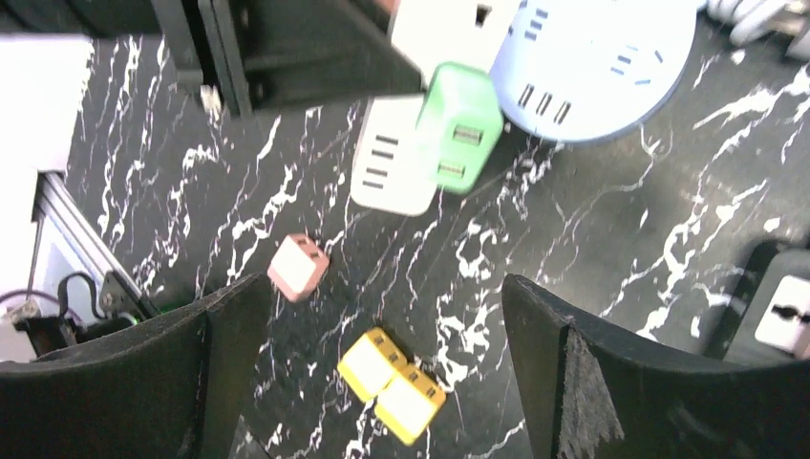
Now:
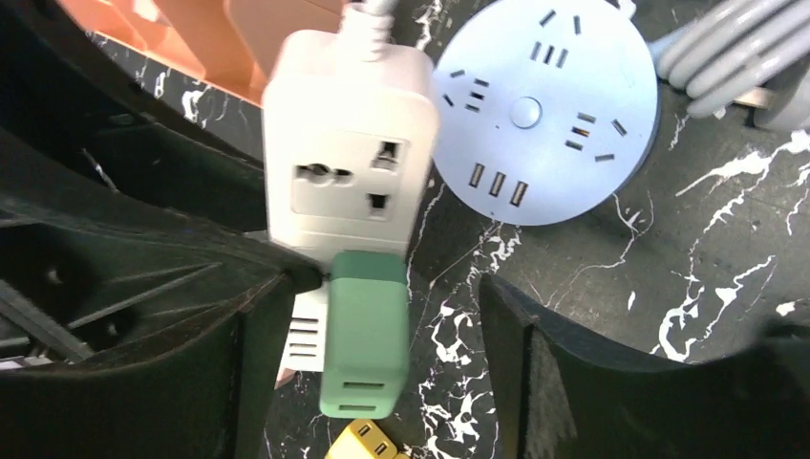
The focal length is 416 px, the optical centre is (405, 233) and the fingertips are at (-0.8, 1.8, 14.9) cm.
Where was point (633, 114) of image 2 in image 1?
[672, 45]
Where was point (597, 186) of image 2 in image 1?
[632, 107]
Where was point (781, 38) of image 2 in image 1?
out of view
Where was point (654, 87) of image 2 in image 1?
[694, 22]
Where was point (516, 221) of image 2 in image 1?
[555, 136]
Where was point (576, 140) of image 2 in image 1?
[619, 66]
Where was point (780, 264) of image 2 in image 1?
[773, 187]
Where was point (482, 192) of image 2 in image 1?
[529, 111]
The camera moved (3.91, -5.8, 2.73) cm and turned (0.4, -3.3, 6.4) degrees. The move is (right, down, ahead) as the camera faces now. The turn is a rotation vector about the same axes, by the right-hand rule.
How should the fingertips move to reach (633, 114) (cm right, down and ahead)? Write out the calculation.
Match in image 1: (672, 45)
Lens distortion: small
Corrected for the turn = (672, 45) rotated by (-0.4, 3.3, -6.4) degrees = (682, 10)
Parallax in y = 10 - 114 = -104 px
Pixels from centre = 10 - 233 = -223 px
Depth = (focal length · move down - pixels from centre · move ahead) / parallax = (416 · (-5.8) - (-223) · 2.73) / (-104) = (-2412.8 - (-608.79)) / (-104) = -1804.01 / (-104) = 17.3 cm
Right of the camera = (x - centre x) · depth / focal length = (633 - 405) · 17.3 / 416 = 9.5 cm
Down from the camera = (y - centre y) · depth / focal length = (114 - 233) · 17.3 / 416 = -4.9 cm
From the fingertips = (right, down, depth) - fingertips = (9.5, -4.9, 17.3) - (-0.8, 1.8, 14.9) = (10.3, -6.7, 2.4) cm
Would closing now pinch that exact spot? no
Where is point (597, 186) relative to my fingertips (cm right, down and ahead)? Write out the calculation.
Match in image 1: (632, 107)
Lens distortion: small
Corrected for the turn = (632, 107) rotated by (-0.4, 3.3, -6.4) degrees = (647, 79)
Parallax in y = 79 - 186 = -107 px
Pixels from centre = 79 - 233 = -154 px
Depth = (focal length · move down - pixels from centre · move ahead) / parallax = (416 · (-5.8) - (-154) · 2.73) / (-107) = (-2412.8 - (-420.42)) / (-107) = -1992.38 / (-107) = 18.6 cm
Right of the camera = (x - centre x) · depth / focal length = (597 - 405) · 18.6 / 416 = 8.6 cm
Down from the camera = (y - centre y) · depth / focal length = (186 - 233) · 18.6 / 416 = -2.1 cm
From the fingertips = (right, down, depth) - fingertips = (8.6, -2.1, 18.6) - (-0.8, 1.8, 14.9) = (9.4, -3.9, 3.7) cm
Would closing now pinch that exact spot? no
